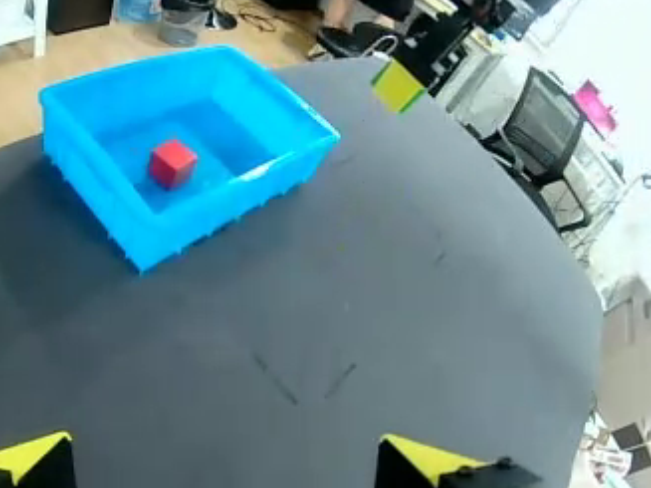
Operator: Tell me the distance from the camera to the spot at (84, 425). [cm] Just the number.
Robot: 21.1
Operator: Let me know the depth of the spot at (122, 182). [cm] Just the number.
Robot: 24.7
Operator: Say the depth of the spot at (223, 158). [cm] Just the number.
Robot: 40.4
